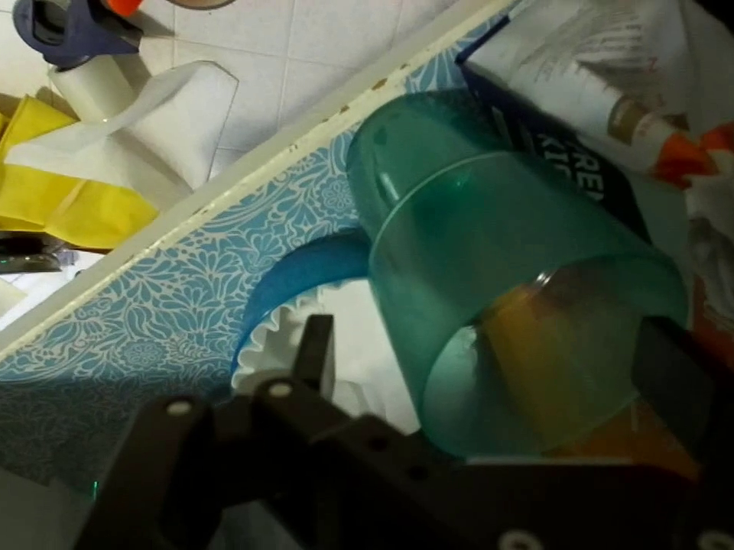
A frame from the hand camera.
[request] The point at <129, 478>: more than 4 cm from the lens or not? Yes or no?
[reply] Yes
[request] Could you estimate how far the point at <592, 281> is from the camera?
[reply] 17.8 cm
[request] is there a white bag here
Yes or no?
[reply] Yes
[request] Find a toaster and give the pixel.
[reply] Toaster not visible
